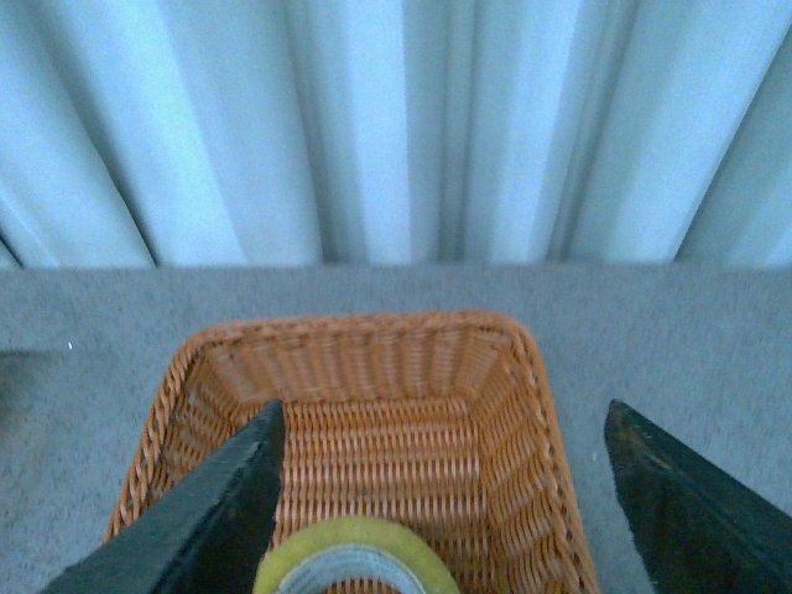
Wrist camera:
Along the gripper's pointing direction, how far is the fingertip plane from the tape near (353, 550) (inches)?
Close to 3.0 inches.
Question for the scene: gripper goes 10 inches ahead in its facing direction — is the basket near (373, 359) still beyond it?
Nope
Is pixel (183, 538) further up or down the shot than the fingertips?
Pixel (183, 538) is further down in the shot.
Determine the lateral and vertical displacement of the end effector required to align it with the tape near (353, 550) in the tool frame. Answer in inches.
Aligning the claw with the tape near (353, 550) in the gripper frame takes 1.2 inches to the left and 6.3 inches down.
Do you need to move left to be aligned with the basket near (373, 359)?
Yep
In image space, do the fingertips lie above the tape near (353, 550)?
Yep.
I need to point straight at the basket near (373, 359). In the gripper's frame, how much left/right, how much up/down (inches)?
You'd move 1.0 inches to the left and 5.5 inches down.
